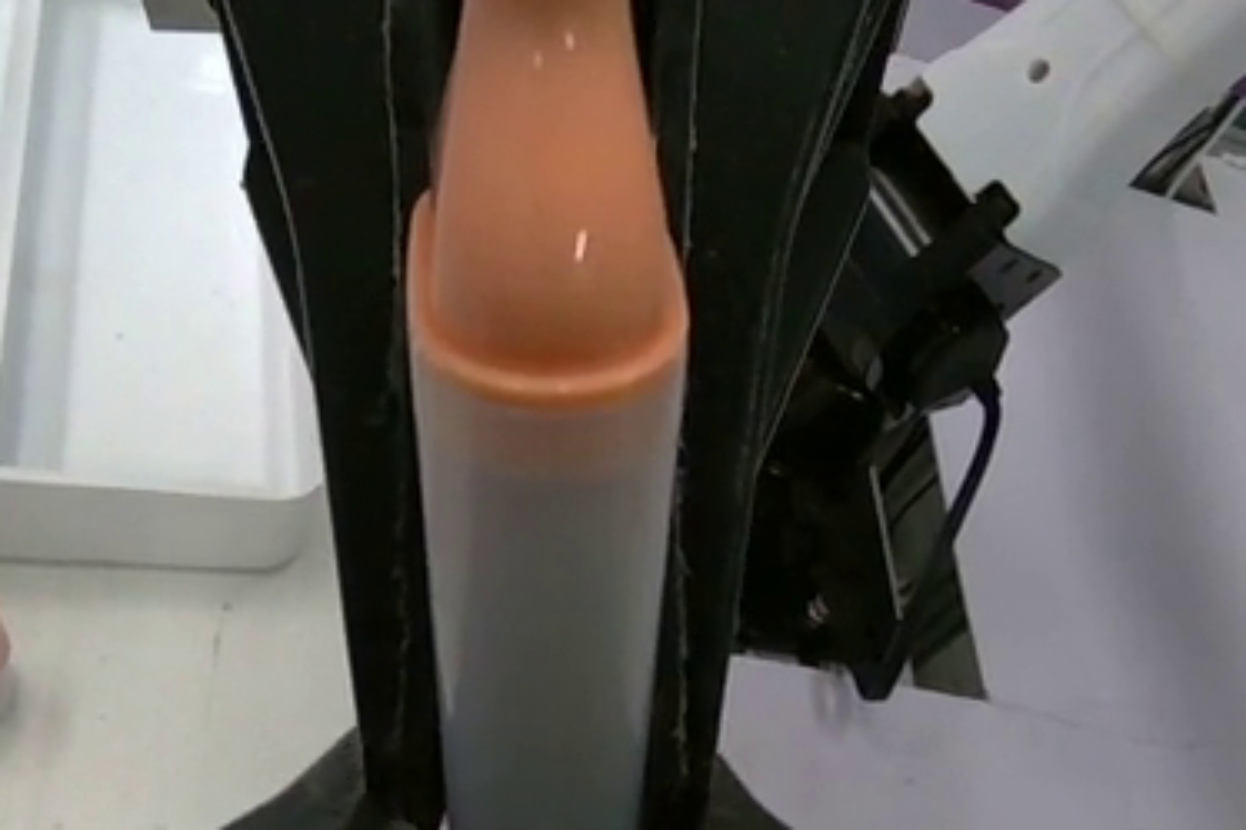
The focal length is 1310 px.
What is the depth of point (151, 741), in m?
0.382
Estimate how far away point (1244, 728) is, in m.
0.551
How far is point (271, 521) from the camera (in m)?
0.397
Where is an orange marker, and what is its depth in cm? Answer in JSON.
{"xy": [548, 285], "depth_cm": 6.1}
